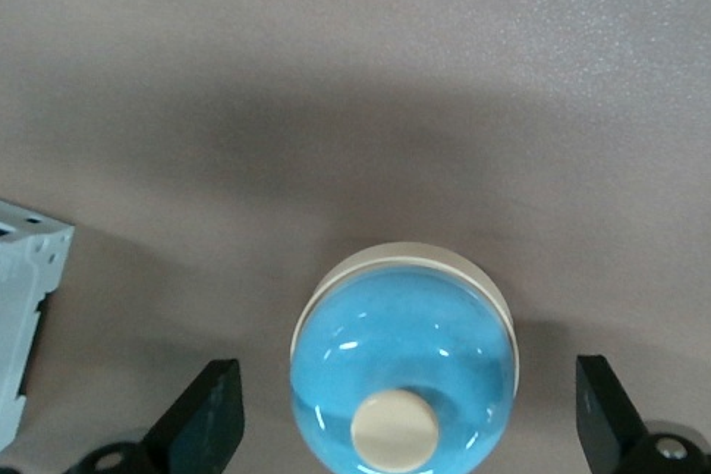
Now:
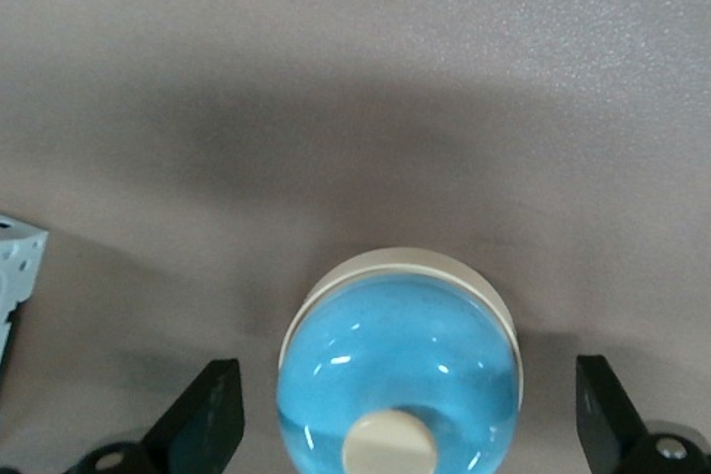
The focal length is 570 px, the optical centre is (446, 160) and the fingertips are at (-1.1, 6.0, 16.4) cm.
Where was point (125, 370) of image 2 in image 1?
[146, 357]
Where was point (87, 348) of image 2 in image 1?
[110, 336]
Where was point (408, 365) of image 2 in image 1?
[412, 350]
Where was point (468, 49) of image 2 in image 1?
[467, 56]
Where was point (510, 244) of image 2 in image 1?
[507, 238]
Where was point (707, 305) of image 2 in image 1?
[692, 296]
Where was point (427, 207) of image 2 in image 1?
[428, 204]
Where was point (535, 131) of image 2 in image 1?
[531, 133]
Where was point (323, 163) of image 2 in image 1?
[331, 163]
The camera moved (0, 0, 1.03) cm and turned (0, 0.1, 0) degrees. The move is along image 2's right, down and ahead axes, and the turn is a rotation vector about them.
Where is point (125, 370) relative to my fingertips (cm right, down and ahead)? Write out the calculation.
Match in image 1: (146, 357)
Lens distortion: small
With the camera's turn undone = (146, 357) rotated by (0, -0.1, 0) degrees = (145, 357)
Disparity in x = 145 - 125 = 20 px
Pixels from centre = 145 - 446 = -301 px
Depth = (focal length * move right - pixels from centre * move ahead) / disparity = (570 * 0 - (-301) * 1.03) / 20 = (0 - (-310.03)) / 20 = 310.03 / 20 = 15.5 cm
Right of the camera = (x - centre x) * depth / focal length = (125 - 446) * 15.5 / 570 = -8.7 cm
Down from the camera = (y - centre y) * depth / focal length = (370 - 160) * 15.5 / 570 = 5.7 cm
Offset = (right, down, depth) - fingertips = (-8.7, 5.7, 15.5) - (-1.1, 6.0, 16.4) = (-7.6, -0.3, -0.9) cm
Would closing now pinch that exact spot? no
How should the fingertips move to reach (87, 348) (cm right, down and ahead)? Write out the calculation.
Match in image 1: (110, 336)
Lens distortion: small
With the camera's turn undone = (110, 336) rotated by (0, -0.1, 0) degrees = (109, 336)
Disparity in x = 109 - 87 = 22 px
Pixels from centre = 109 - 446 = -337 px
Depth = (focal length * move right - pixels from centre * move ahead) / disparity = (570 * 0 - (-337) * 1.03) / 22 = (0 - (-347.11)) / 22 = 347.11 / 22 = 15.8 cm
Right of the camera ≈ -10.1 cm
Down from the camera ≈ 5.3 cm
Offset = (right, down, depth) - fingertips = (-10.1, 5.3, 15.8) - (-1.1, 6.0, 16.4) = (-9.0, -0.7, -0.6) cm
Would closing now pinch that exact spot? no
